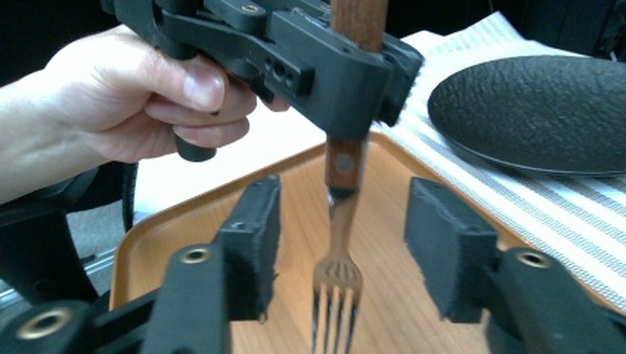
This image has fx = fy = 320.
What's the camera's distance to the spot at (x=198, y=193)? Answer in centimetres. Tell me briefly.
Depth: 33.3 cm.
Now determine: the spot at (x=133, y=297) or the spot at (x=465, y=117), which is farther from the camera? Tell me briefly.
The spot at (x=465, y=117), by depth.
Quick one: depth of the spot at (x=601, y=233)? Answer in centimetres. Tell me briefly.
Maybe 21.4 cm.
Quick one: depth of the spot at (x=564, y=126)? Answer in centimetres. Tell me briefly.
Its depth is about 28.9 cm.
